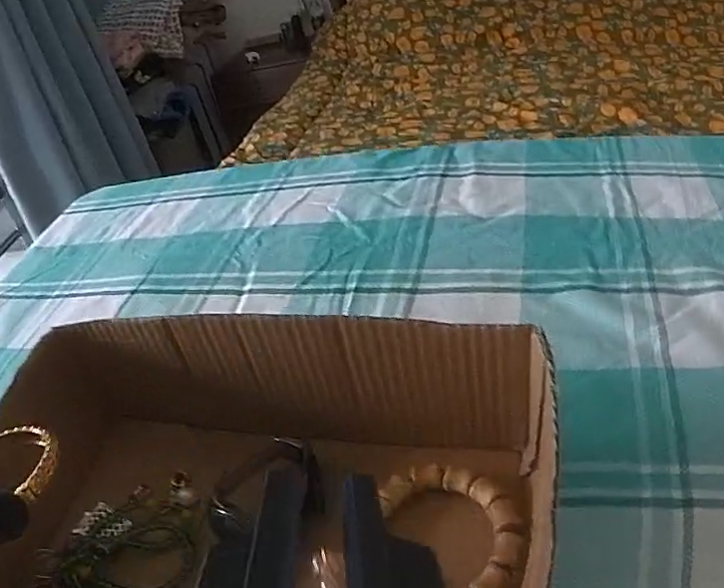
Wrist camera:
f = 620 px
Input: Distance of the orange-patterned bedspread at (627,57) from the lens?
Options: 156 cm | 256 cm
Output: 156 cm
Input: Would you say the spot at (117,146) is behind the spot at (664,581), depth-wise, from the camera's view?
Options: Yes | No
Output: Yes
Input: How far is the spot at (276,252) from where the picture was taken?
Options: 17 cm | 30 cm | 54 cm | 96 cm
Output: 54 cm
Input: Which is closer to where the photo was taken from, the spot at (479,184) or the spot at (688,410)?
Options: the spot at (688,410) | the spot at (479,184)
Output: the spot at (688,410)
